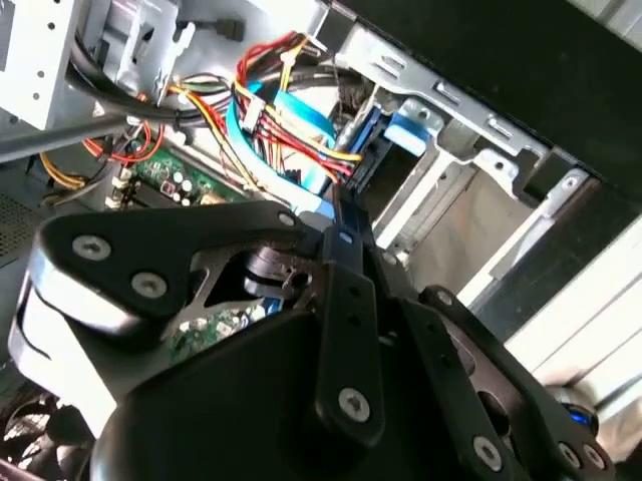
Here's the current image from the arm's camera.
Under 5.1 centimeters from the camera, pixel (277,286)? Nope
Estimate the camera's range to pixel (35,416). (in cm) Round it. Its depth is about 34 centimeters.
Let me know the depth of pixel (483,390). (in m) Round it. Its depth is about 0.10 meters.
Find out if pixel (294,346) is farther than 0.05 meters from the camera Yep
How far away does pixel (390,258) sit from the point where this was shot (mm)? Approximately 132 millimeters.
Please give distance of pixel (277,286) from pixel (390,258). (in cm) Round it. Around 4 centimeters.
